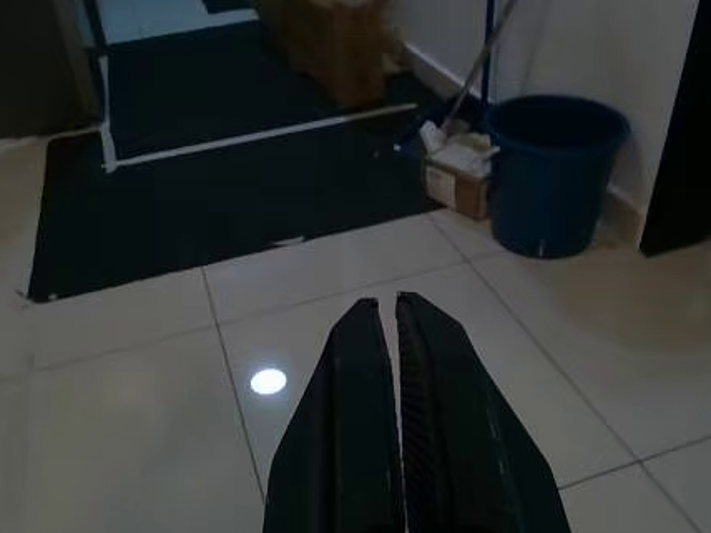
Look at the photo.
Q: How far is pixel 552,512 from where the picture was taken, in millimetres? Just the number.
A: 75
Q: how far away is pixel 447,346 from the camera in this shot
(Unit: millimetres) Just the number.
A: 91
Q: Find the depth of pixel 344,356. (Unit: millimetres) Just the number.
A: 91
